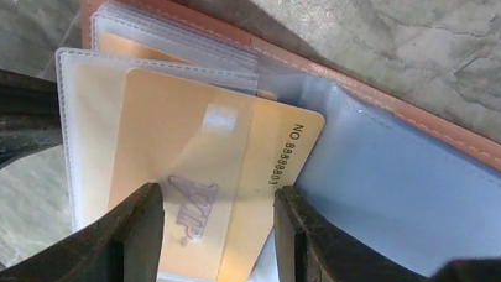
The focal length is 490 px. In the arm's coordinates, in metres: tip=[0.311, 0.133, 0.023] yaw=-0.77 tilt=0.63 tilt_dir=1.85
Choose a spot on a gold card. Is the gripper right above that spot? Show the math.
Gold card: pixel (220, 149)
Spot straight below the gripper: (226, 188)
Offset right in the image ≈ 0.001 m
Offset up in the image ≈ 0.018 m
Image right, in the arm's axes = (cos(yaw), sin(yaw)) = (cos(-0.77), sin(-0.77)) = (0.718, -0.696)
Image up, in the arm's axes = (-sin(yaw), cos(yaw)) = (0.696, 0.718)
Move = offset right · image right + offset up · image up = 0.001 · (0.718, -0.696) + 0.018 · (0.696, 0.718) = (0.013, 0.012) m
Target = tip + move = (0.311, 0.133) + (0.013, 0.012) = (0.324, 0.145) m
Distance to move = √(0.013² + 0.012²) = 0.018 m
Lined up (within 0.02 m)? 0.018 < 0.02, so yes
